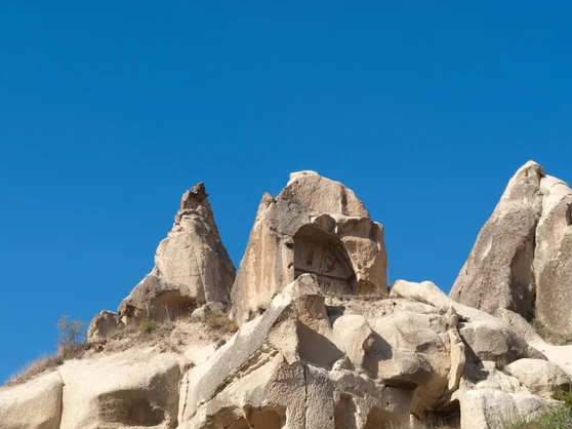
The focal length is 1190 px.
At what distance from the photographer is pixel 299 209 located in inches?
965

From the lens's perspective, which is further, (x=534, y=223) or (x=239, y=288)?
(x=534, y=223)

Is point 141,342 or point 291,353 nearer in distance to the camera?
point 291,353

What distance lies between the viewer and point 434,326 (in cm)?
2130

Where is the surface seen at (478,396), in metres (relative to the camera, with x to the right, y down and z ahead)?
(3.19, 3.02, 19.79)

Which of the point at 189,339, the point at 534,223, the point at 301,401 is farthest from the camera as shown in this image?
the point at 534,223

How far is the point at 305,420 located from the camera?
61.2 ft

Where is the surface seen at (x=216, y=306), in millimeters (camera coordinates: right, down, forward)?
(-1563, 2072, 26941)

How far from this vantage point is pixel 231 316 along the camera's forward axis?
79.5 feet

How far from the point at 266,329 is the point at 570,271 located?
42.4ft

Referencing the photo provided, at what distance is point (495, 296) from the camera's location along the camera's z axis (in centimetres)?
3026

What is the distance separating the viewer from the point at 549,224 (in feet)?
102

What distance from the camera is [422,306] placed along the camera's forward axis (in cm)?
2205

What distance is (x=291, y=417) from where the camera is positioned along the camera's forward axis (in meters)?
18.6

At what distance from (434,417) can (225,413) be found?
12.7ft

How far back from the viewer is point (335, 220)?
24627mm

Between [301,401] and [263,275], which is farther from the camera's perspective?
[263,275]

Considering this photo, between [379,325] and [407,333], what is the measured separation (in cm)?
52

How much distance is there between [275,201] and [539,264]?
375 inches

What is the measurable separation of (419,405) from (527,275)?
37.4 feet

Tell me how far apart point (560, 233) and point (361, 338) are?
12284mm

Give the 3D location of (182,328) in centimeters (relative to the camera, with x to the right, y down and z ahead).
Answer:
(-204, 227, 2366)

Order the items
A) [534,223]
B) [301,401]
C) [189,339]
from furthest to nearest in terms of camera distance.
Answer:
[534,223] → [189,339] → [301,401]
